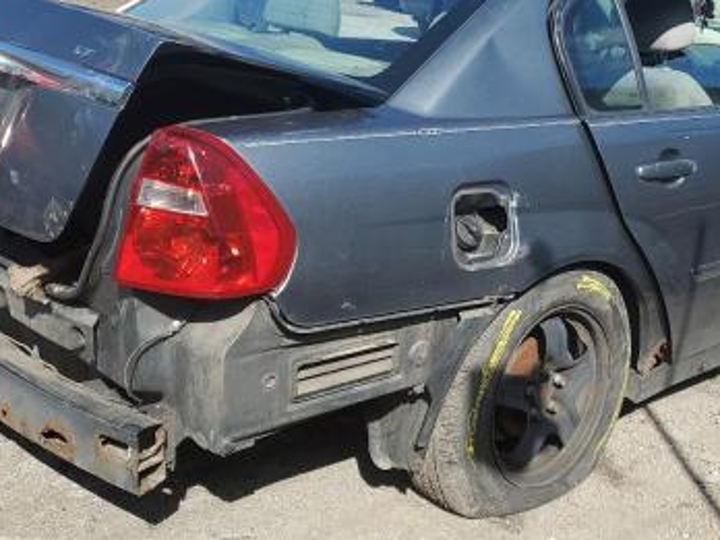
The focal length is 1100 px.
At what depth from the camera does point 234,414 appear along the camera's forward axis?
2.57 m

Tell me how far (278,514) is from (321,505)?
134 mm

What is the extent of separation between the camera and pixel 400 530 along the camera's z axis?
10.6 ft

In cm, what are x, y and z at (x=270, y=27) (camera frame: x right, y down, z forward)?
(-28, -76, 349)

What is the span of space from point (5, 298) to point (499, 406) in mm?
1382

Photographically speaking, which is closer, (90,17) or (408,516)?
(90,17)

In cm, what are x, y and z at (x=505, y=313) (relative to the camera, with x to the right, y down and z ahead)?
(39, 12, 298)

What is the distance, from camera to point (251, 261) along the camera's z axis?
2.47 meters

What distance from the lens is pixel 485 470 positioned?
317 centimetres

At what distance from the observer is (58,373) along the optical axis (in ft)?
9.69

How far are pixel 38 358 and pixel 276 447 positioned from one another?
92cm

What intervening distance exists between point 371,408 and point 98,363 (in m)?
0.73

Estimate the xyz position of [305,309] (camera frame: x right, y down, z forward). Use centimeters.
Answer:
(-12, 9, 256)

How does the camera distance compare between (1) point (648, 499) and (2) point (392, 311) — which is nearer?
(2) point (392, 311)

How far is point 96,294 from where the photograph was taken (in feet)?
8.97

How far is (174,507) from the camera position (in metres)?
3.29

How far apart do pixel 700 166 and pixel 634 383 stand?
0.74 m

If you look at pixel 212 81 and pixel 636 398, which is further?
pixel 636 398

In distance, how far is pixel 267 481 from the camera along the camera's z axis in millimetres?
3464

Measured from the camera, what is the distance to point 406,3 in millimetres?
3239

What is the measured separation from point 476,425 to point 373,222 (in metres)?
0.76
